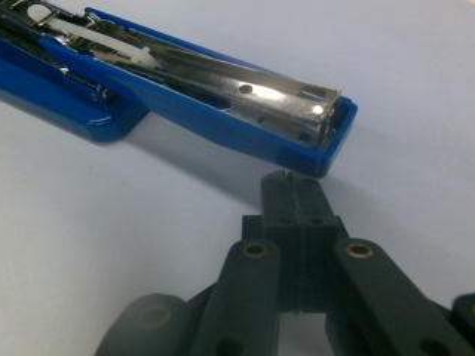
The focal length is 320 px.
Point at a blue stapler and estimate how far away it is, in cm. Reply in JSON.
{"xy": [115, 70], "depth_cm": 10.8}
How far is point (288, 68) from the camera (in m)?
0.156
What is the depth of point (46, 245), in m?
0.109
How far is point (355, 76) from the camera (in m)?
0.153
